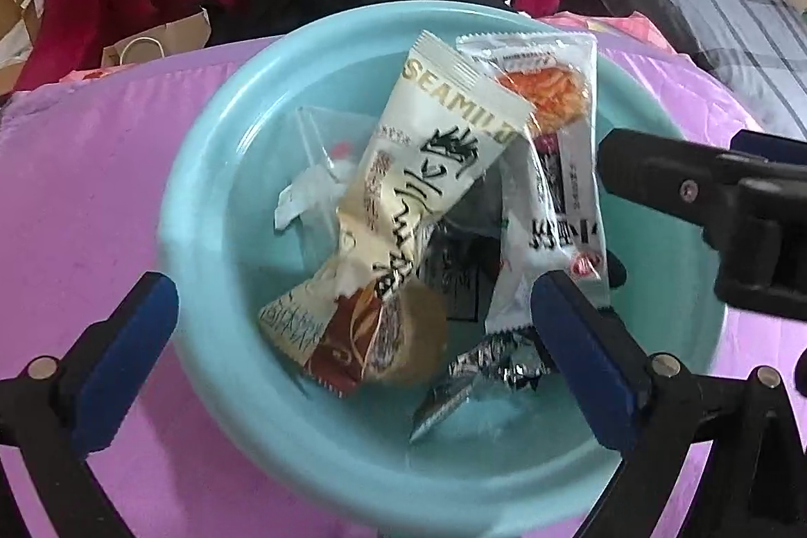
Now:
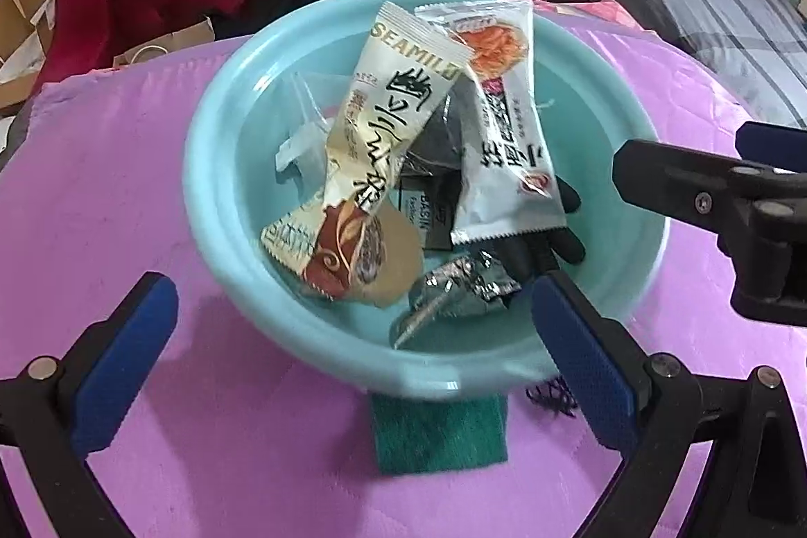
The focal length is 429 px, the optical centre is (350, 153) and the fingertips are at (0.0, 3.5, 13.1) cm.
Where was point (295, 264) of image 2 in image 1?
[297, 353]
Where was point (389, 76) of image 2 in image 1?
[425, 136]
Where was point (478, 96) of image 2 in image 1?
[532, 161]
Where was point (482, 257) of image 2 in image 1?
[513, 339]
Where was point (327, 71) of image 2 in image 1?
[340, 107]
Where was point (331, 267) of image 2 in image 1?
[342, 361]
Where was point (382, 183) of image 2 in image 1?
[408, 267]
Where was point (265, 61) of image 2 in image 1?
[265, 89]
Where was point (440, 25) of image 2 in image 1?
[486, 61]
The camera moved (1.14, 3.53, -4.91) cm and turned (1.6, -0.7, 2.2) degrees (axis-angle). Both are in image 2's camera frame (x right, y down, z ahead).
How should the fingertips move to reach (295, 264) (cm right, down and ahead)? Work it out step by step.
Same point in image 1: (297, 353)
Lens distortion: too large to triangulate
Estimated depth ≈ 21.9 cm
Right of the camera ≈ -2.9 cm
Down from the camera ≈ 5.8 cm
Offset = (right, down, depth) − fingertips = (-2.9, 5.8, 21.9) − (0.0, 3.5, 13.1) = (-2.9, 2.3, 8.8) cm
Would the fingertips close on that exact spot? no
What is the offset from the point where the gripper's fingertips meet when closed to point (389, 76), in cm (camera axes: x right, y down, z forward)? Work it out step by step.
Same point in image 1: (425, 136)
Lens distortion: small
Corrected for the turn = (425, 136) rotated by (-1.6, 0.7, -2.2) degrees = (430, 145)
Shift in y = 145 − 76 = 69 px
Pixels from centre = 145 − 153 = -8 px
Depth = (focal length × move down − pixels from centre × move ahead) / shift = (429 × 3.53 − (-8) × (-4.91)) / 69 = (1514.37 − 39.28) / 69 = 1475.09 / 69 = 21.4 cm
Right of the camera = (x − centre x) × depth / focal length = (389 − 350) × 21.4 / 429 = 1.9 cm
Down from the camera = (y − centre y) × depth / focal length = (76 − 153) × 21.4 / 429 = -3.8 cm
Offset = (right, down, depth) − fingertips = (1.9, -3.8, 21.4) − (0.0, 3.5, 13.1) = (1.9, -7.3, 8.3) cm
Would the fingertips close on that exact spot? no
